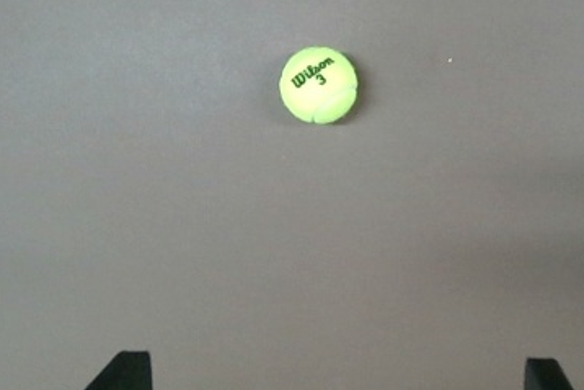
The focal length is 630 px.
Q1. Can I get the width of the tennis ball at <317, 82>? Reply in plain English.
A1. The tennis ball at <317, 82> has a width of 67 mm.

